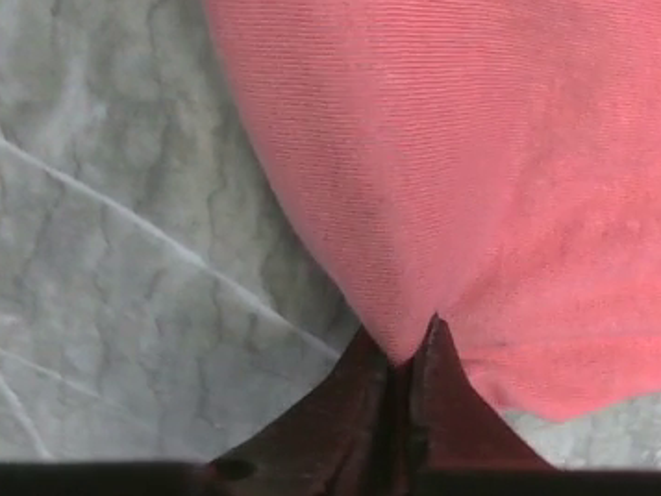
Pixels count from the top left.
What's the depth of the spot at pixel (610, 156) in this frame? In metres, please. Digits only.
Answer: 0.15
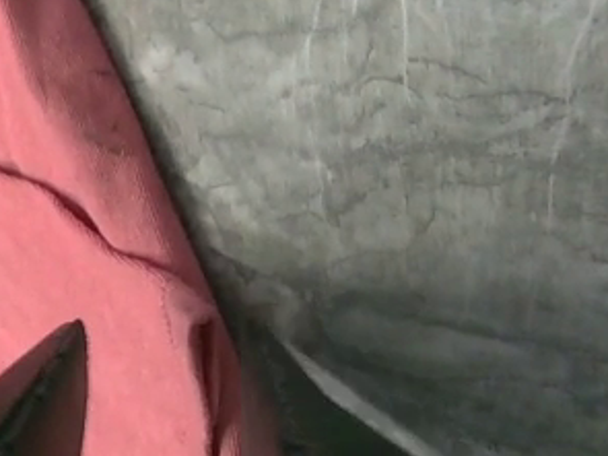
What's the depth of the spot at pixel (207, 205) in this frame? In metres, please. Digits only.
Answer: 0.16
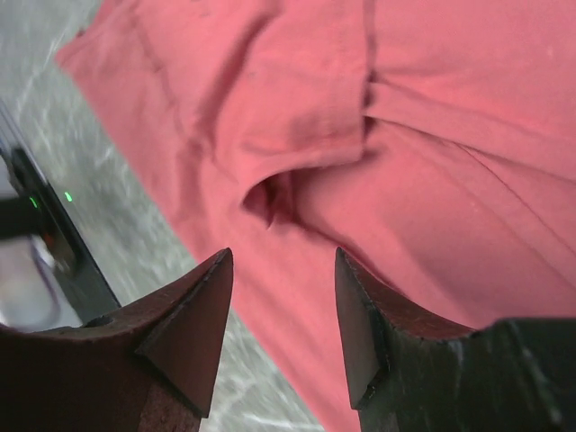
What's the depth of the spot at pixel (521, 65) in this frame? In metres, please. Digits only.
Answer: 0.13
